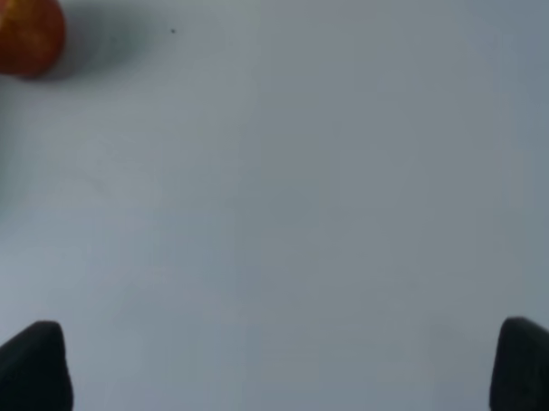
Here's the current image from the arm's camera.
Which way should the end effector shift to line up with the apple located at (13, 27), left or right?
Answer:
left
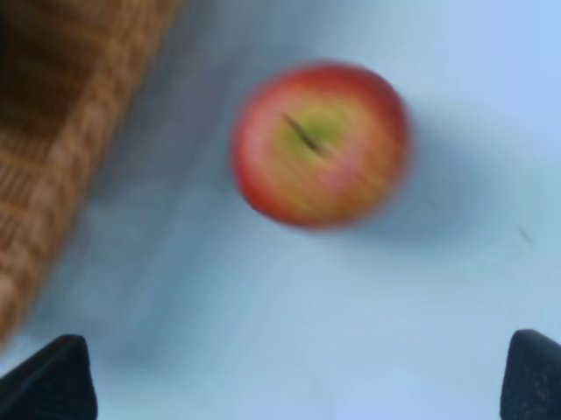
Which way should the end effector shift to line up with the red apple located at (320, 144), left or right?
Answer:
right
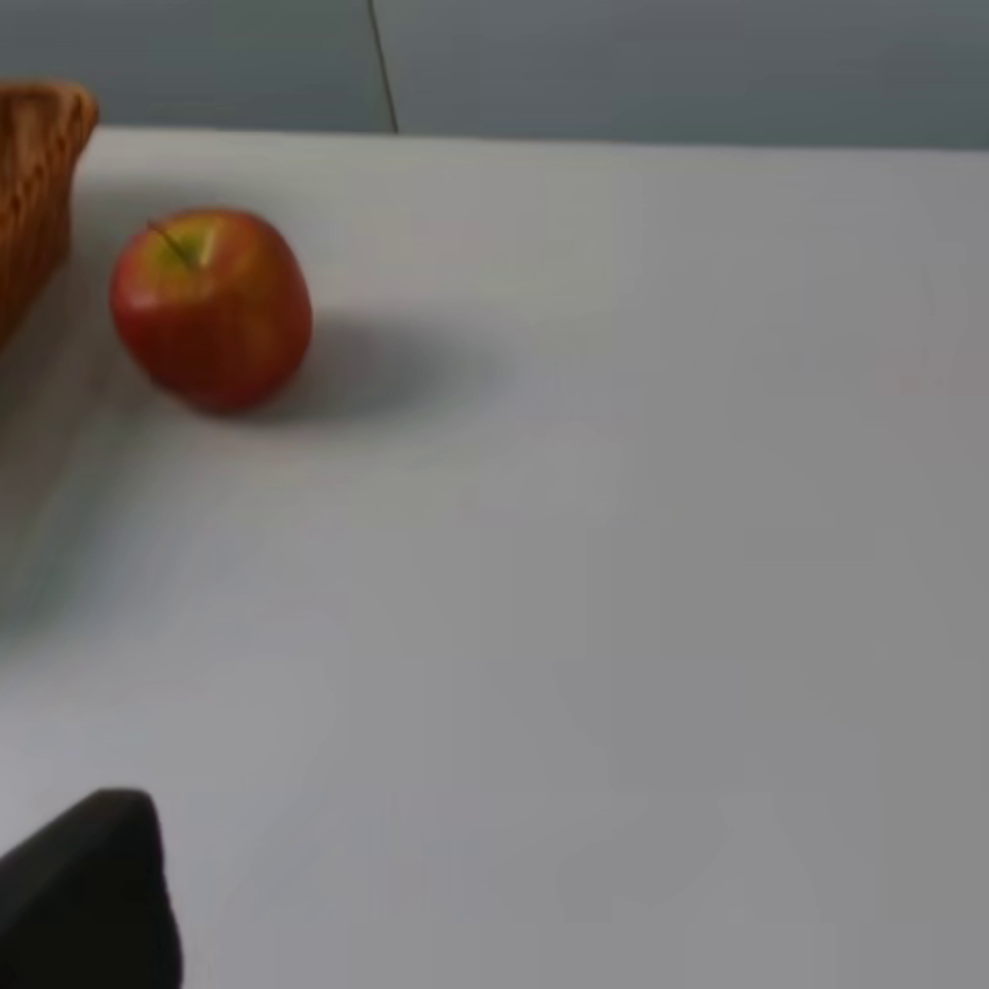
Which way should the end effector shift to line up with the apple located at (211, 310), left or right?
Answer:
left
